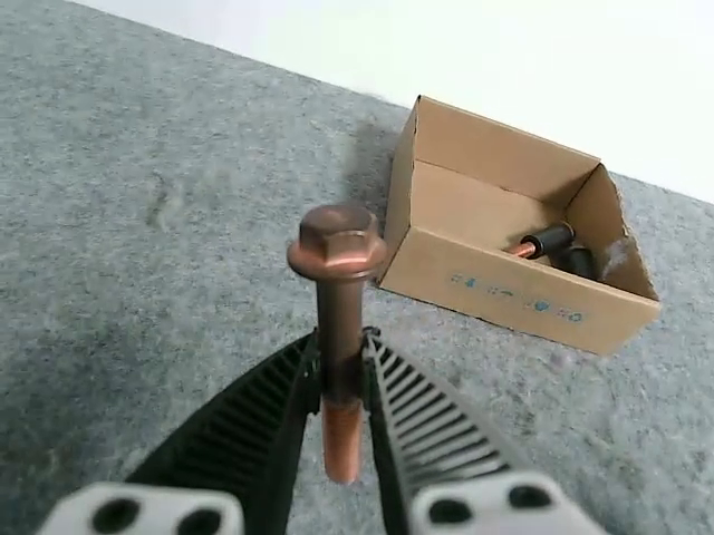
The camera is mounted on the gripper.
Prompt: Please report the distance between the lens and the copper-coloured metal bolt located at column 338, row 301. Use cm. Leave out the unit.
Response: 10.8

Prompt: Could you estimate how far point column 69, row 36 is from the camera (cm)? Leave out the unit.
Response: 37.9

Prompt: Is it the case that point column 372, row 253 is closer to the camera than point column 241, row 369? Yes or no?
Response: Yes

